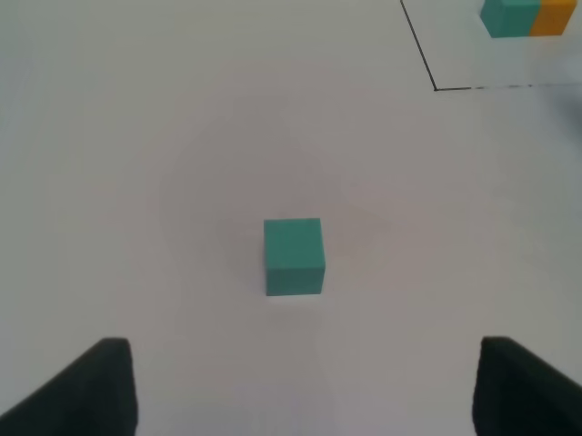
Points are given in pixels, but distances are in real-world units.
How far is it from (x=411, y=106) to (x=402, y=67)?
0.050 metres

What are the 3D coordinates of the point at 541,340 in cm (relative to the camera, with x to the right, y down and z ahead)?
(15.4, 7.7, 34.2)

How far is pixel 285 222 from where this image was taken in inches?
13.60

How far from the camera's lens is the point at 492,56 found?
1.657 ft

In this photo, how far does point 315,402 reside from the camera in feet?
1.042

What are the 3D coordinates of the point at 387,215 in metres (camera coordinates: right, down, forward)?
(0.070, 0.001, 0.397)

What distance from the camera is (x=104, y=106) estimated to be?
0.459 m

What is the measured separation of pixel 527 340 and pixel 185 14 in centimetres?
41.4

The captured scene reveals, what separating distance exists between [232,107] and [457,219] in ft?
0.664

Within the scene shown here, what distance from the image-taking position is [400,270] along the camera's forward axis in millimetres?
370

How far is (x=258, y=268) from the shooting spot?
1.212 feet

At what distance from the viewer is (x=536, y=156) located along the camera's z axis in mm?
433

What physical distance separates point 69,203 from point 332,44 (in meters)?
0.271

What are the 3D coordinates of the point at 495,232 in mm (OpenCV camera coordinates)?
(144, 12, 390)

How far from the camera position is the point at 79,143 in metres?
0.435

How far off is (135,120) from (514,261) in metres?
0.306

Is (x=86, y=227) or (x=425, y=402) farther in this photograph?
(x=86, y=227)

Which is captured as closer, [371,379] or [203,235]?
[371,379]

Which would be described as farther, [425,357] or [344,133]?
[344,133]

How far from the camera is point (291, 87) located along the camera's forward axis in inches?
18.75

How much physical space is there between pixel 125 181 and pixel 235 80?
137mm
